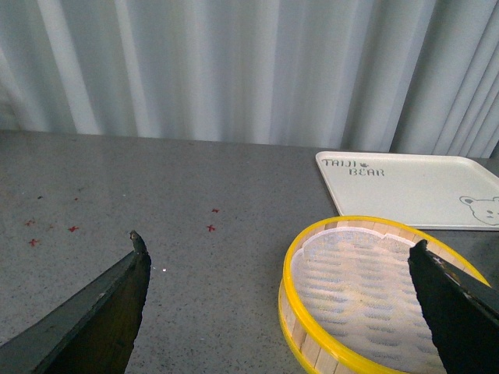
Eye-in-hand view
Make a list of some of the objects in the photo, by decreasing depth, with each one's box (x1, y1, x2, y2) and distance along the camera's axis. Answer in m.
1. gray curtain: [0, 0, 499, 157], 0.687 m
2. white rectangular tray: [316, 152, 499, 231], 0.618 m
3. yellow rimmed round basket: [278, 216, 489, 374], 0.350 m

